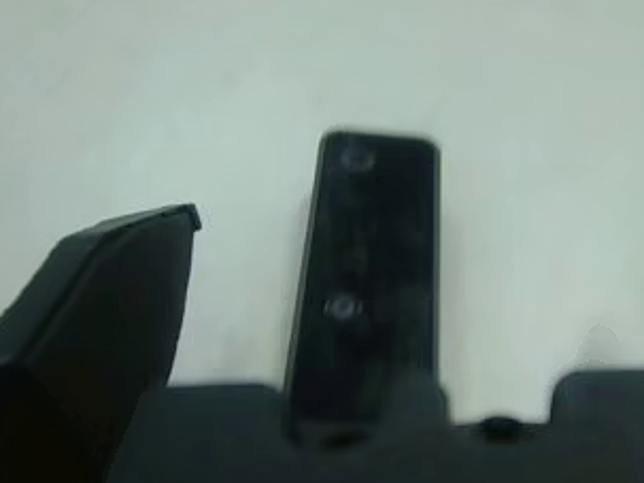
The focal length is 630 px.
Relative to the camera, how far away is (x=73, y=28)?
0.193 metres

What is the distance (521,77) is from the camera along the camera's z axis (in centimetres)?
18.0

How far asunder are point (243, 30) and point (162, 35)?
2.2cm

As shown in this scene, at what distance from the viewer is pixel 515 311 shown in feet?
0.462

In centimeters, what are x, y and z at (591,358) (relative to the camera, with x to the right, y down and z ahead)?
(6.0, 2.6, 13.4)

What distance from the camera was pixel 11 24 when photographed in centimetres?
19.4

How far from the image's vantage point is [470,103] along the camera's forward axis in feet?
0.574

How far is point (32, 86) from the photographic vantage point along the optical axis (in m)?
0.181

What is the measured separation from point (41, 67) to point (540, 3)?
0.149 metres

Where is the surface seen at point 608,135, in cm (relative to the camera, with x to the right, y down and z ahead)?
(8.1, -3.0, 16.8)

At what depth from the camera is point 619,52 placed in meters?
0.185

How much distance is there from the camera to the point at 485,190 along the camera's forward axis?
0.159m

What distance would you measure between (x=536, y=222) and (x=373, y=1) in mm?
93

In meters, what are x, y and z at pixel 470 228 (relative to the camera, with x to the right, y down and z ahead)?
(0.037, -0.003, 0.153)

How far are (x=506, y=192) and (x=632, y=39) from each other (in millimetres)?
79

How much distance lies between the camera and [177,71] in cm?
18.4
